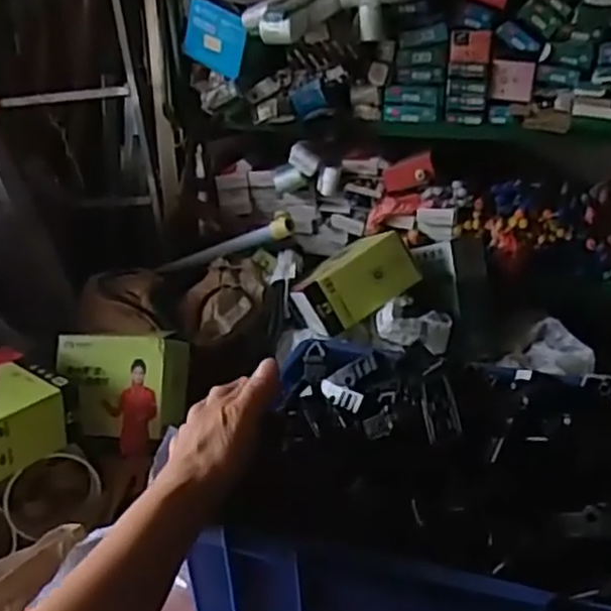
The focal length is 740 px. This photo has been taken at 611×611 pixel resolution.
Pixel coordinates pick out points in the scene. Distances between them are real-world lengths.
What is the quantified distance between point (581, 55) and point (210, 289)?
93.5 cm

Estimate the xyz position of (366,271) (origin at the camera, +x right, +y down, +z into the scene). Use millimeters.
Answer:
(125, -69, 1523)

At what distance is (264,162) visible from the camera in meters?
1.979

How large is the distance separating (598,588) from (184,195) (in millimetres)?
1679

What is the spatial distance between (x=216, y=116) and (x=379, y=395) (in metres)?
1.480

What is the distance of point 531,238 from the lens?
5.640ft

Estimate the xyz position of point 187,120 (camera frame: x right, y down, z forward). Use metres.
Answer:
(-0.302, -0.470, 1.892)

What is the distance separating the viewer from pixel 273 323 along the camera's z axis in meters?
1.628

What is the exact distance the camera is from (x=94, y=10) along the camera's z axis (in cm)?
203.9

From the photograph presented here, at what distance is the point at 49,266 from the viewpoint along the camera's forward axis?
6.197 ft

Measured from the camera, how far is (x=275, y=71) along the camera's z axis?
1.739 metres

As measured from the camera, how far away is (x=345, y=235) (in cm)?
192.1

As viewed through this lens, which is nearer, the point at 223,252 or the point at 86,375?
the point at 86,375

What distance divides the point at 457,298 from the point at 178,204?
0.809 metres

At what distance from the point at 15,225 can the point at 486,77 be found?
3.913 feet

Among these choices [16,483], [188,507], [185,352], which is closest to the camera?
[188,507]

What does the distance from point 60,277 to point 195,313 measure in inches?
19.44

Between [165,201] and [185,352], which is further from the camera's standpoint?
[165,201]

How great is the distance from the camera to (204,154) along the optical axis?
76.10 inches

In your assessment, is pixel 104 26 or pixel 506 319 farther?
pixel 104 26

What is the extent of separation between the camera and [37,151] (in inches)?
75.04

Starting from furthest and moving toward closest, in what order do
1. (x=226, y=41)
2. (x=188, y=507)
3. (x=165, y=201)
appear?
(x=165, y=201), (x=226, y=41), (x=188, y=507)

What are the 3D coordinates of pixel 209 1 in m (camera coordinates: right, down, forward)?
(-0.219, -0.689, 1.703)
